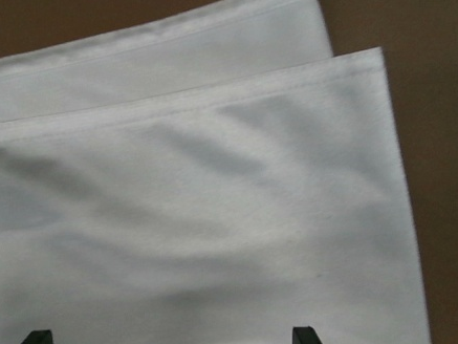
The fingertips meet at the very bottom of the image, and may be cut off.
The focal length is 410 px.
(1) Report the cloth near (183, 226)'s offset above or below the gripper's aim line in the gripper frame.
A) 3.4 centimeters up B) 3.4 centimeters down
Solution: A) 3.4 centimeters up
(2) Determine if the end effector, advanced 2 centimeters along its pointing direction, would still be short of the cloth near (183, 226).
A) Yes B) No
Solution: A) Yes
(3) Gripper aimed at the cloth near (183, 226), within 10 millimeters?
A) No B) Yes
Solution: A) No
